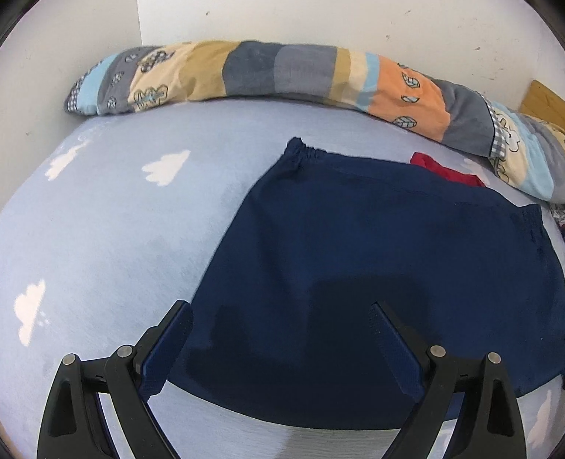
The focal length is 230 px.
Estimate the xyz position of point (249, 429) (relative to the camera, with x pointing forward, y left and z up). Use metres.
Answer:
(0.116, 0.024, -0.144)

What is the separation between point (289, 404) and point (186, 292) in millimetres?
126

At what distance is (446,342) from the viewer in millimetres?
132

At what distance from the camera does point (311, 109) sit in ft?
1.365

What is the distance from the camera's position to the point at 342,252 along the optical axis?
0.188m

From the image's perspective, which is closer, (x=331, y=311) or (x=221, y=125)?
(x=331, y=311)

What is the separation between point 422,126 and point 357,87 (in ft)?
0.512

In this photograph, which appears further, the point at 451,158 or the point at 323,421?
the point at 451,158

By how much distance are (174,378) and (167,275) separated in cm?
9.7

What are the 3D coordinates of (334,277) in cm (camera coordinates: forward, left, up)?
(17.3, -4.1, -3.7)

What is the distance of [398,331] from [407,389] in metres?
0.025

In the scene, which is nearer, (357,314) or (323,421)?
(323,421)

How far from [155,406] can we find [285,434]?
4.06 inches

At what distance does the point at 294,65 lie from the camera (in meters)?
0.357

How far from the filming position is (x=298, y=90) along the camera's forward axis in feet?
1.287

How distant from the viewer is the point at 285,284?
169 mm

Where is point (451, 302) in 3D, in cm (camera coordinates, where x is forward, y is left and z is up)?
(15.2, -14.8, -6.1)

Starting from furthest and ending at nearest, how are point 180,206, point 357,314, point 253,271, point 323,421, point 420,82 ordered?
point 420,82 → point 180,206 → point 253,271 → point 357,314 → point 323,421

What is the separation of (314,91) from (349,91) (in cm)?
6.8

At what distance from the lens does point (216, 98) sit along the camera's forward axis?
0.453m

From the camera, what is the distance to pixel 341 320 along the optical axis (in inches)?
5.95

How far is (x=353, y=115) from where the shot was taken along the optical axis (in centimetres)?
41.5

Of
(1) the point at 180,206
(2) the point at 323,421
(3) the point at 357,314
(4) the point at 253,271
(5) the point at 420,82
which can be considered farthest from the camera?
(5) the point at 420,82
